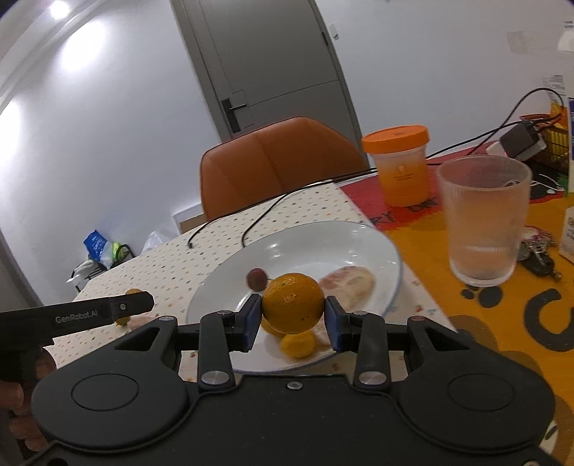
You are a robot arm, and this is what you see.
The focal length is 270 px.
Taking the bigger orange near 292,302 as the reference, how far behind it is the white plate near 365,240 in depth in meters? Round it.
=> 0.14 meters.
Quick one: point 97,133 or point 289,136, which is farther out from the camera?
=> Point 97,133.
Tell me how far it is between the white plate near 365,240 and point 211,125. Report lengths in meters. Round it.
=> 1.59 meters.
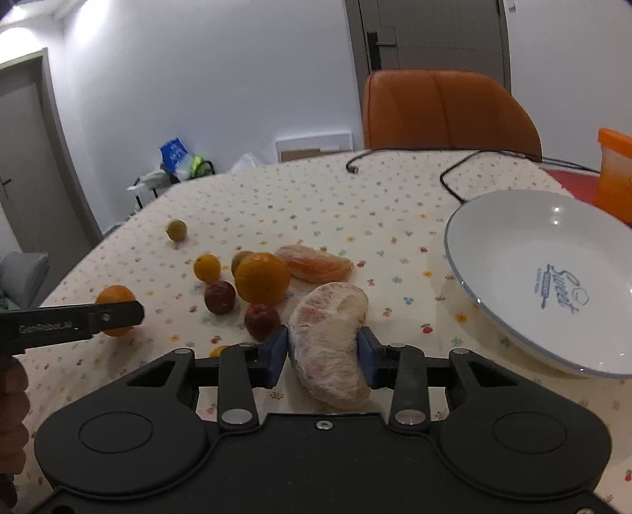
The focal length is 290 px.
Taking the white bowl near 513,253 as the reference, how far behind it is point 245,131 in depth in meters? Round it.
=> 1.44 meters.
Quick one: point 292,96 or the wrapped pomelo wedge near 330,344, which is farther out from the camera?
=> Point 292,96.
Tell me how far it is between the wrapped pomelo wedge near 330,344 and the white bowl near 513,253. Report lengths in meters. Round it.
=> 0.18 meters.
